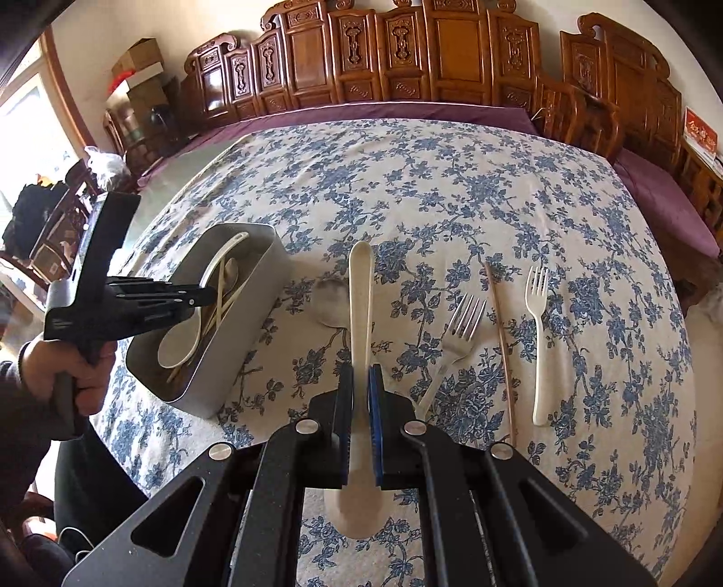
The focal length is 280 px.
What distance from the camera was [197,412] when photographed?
0.676 feet

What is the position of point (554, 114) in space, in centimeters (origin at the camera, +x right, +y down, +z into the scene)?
(60.4, -59.2, 54.6)

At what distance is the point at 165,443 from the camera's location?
210 millimetres

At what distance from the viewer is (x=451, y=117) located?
777 millimetres

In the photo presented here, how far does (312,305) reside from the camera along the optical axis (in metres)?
0.279

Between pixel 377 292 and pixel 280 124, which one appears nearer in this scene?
pixel 377 292

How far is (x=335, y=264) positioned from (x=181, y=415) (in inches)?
9.31

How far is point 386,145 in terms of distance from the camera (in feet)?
1.511

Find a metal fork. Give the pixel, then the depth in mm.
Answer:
(461, 330), 236 mm

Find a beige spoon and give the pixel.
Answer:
(360, 289)

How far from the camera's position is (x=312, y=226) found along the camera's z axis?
0.349 meters

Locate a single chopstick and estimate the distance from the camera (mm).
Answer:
(503, 343), 218 mm

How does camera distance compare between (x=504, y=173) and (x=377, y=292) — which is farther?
(x=504, y=173)

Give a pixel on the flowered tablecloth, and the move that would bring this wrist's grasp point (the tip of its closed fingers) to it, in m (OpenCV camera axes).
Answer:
[452,190], offset (0.129, -0.197, 0.223)

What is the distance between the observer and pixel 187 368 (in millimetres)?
257

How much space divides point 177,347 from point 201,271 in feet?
0.345

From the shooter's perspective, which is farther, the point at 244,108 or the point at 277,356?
the point at 244,108

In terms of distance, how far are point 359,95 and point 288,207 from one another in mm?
1049

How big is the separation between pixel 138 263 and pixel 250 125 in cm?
113.6

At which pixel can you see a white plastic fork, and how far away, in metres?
[538,343], 0.208 metres

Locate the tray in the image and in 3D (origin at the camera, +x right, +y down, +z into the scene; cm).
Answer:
(253, 316), at (-10.3, 1.2, 25.6)

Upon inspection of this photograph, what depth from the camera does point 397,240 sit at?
12.23 inches

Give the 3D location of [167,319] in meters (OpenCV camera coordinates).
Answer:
(-0.145, 0.011, 0.173)
